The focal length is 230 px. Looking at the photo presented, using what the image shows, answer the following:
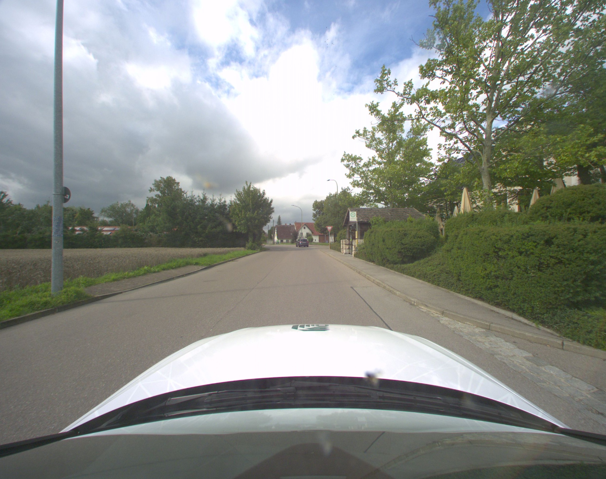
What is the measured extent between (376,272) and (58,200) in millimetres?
9899

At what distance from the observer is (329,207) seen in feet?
99.8

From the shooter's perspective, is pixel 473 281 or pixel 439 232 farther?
pixel 439 232

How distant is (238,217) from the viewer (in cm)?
3068

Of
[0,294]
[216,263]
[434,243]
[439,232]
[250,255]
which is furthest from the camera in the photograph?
[250,255]

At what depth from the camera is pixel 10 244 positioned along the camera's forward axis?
98.2 feet

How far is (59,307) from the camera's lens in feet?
17.1

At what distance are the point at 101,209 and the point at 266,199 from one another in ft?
198

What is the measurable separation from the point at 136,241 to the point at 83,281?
31048 millimetres

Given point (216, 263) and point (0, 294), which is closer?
point (0, 294)

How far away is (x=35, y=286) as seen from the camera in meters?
5.82

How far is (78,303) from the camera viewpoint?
5.60m

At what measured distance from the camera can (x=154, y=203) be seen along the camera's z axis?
72.2 meters

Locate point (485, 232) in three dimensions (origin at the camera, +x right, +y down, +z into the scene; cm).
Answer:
(347, -11, 443)

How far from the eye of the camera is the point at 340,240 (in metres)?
22.9

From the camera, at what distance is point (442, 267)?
6.55 m

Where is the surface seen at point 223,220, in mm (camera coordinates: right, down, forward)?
(-12737, -2680, 34674)

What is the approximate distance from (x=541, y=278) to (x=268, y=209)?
32068mm

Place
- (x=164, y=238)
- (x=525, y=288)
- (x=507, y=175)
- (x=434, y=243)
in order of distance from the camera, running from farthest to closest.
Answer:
1. (x=164, y=238)
2. (x=507, y=175)
3. (x=434, y=243)
4. (x=525, y=288)

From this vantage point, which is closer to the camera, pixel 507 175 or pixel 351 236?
pixel 507 175

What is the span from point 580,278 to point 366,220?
12959 millimetres

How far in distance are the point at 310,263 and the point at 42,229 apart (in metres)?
43.1

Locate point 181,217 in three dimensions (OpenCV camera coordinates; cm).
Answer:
(-1886, -303, 3399)
